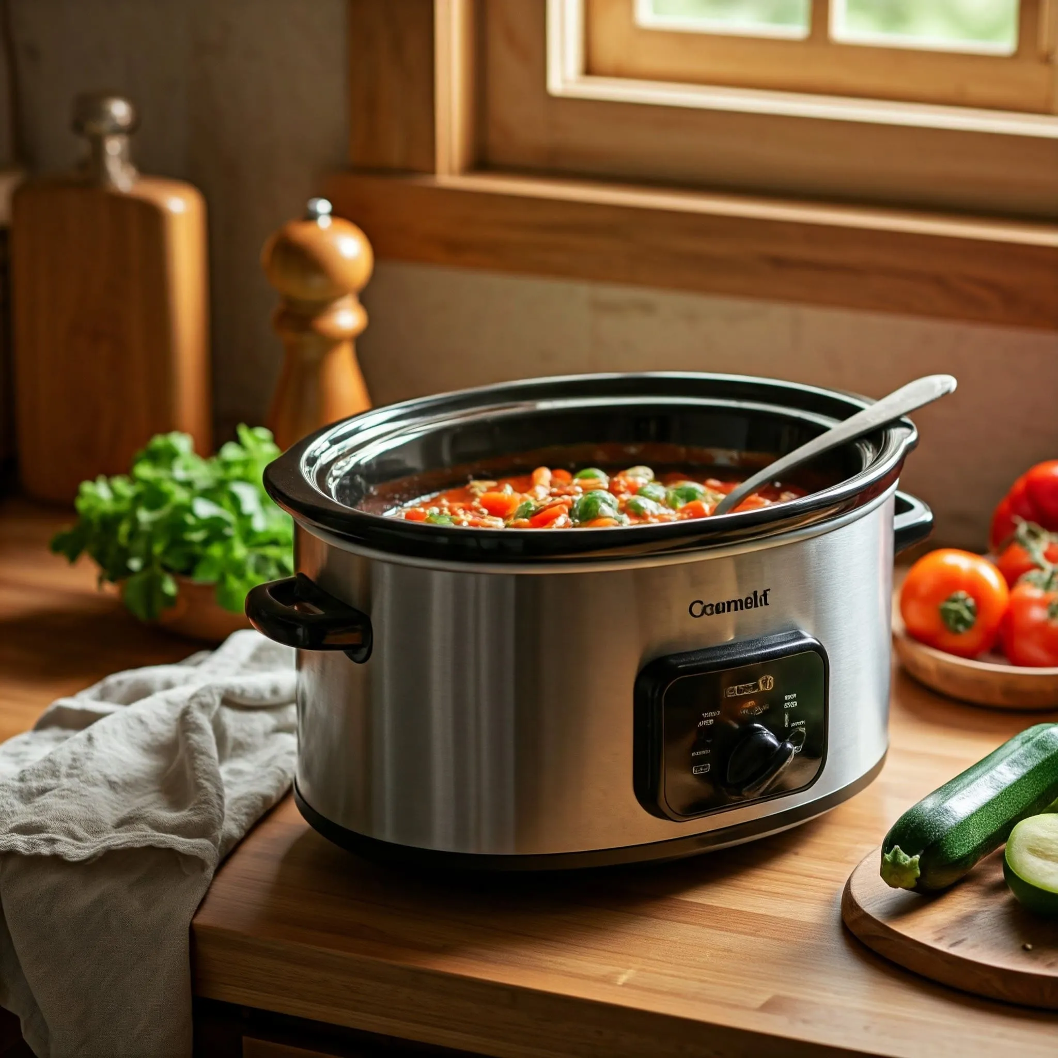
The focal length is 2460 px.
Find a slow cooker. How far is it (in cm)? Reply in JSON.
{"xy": [585, 627], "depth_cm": 121.7}
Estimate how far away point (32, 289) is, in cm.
181.0
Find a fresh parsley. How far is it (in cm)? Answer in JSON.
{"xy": [184, 523], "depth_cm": 156.4}
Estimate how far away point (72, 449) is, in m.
1.835
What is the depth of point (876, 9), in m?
1.750
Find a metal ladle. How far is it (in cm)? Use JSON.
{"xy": [846, 432], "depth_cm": 133.3}
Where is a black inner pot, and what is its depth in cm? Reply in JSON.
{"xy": [582, 437], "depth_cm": 145.2}
